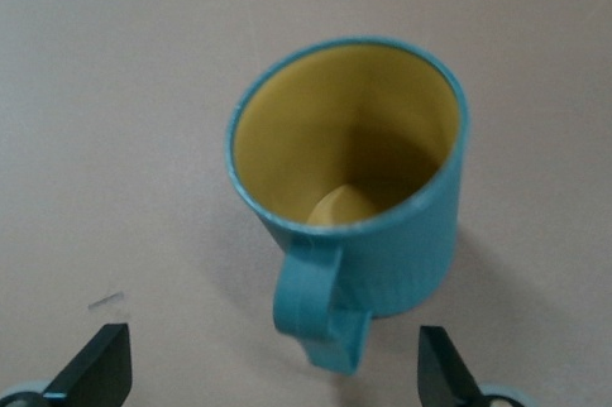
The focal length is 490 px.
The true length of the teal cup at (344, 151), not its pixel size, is 11.6 cm.
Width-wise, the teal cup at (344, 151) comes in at 6.5 cm.
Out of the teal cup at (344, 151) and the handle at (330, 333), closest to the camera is the handle.
